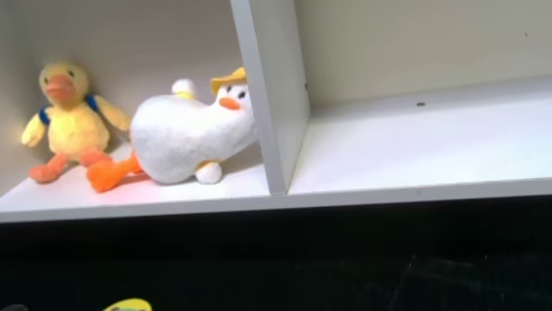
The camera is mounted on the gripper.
please estimate depth for the spot at pixel [522, 181]
Answer:
0.292 m
Estimate, in the real 3D scene, the distance from the spot at pixel [522, 181] to the spot at pixel [351, 247].
Answer:
0.143 m
From the camera, how far is the spot at pixel [57, 78]?
Answer:
0.428 m
How far is the spot at pixel [143, 148] from where the picture was taken?
Answer:
0.352 m
How much more remote from the camera is the spot at pixel [99, 111] than the spot at pixel [33, 201]?
Answer:
0.078 m
